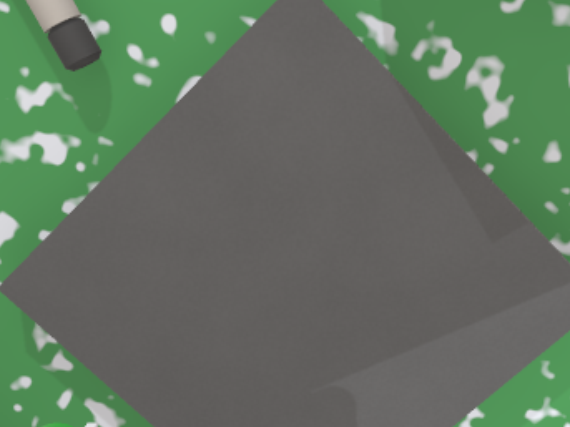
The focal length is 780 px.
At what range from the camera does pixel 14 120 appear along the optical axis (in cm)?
16.3

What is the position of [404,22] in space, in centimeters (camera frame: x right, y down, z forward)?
(2.3, -3.7, 15.0)

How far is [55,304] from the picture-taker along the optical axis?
16.3cm

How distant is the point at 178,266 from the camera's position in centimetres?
15.8

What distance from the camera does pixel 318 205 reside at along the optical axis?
0.499ft

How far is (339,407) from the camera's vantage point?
6.43 inches

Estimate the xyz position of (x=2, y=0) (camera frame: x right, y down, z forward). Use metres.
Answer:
(-0.055, -0.041, 0.156)

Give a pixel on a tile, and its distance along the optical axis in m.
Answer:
(299,274), 0.156 m

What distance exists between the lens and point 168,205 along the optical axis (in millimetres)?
155

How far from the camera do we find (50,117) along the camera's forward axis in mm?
162

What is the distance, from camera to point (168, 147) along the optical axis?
15.2cm
